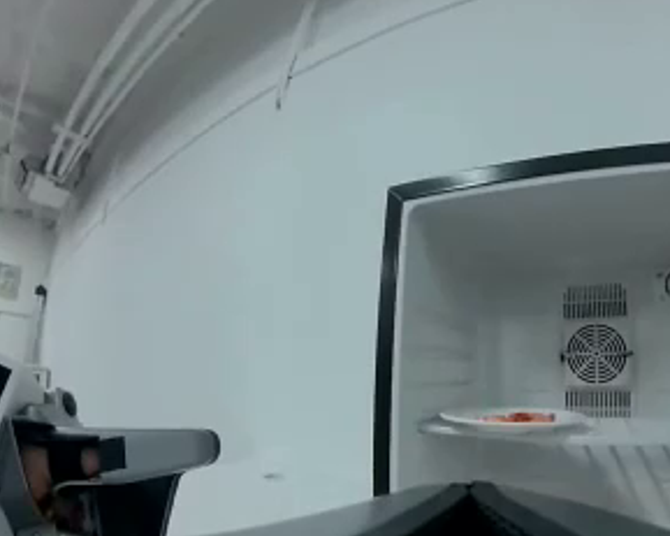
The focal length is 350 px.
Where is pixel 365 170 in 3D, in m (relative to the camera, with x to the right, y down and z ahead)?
(0.076, -0.273, 1.000)

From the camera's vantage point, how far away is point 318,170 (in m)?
1.150

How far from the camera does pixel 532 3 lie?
2.551ft

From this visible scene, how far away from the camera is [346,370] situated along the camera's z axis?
0.852 metres

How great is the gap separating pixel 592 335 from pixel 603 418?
0.374ft

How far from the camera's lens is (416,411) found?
13.34 inches

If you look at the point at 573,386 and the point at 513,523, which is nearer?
the point at 513,523

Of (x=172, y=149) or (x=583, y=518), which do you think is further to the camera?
(x=172, y=149)

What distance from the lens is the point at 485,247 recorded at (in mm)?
408

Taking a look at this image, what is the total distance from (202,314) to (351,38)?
1190 mm

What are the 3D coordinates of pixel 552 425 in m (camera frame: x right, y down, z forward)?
(0.192, 0.147, 0.257)

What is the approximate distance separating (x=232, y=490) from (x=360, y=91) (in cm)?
119.3

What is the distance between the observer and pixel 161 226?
2.051 metres

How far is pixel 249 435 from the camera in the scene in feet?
3.500

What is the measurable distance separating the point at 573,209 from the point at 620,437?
0.228 meters

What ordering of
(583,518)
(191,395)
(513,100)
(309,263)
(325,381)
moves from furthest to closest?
(191,395) > (309,263) > (325,381) > (513,100) > (583,518)

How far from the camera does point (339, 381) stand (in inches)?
33.81

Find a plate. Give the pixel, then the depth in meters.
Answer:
(506, 416), 0.305 meters
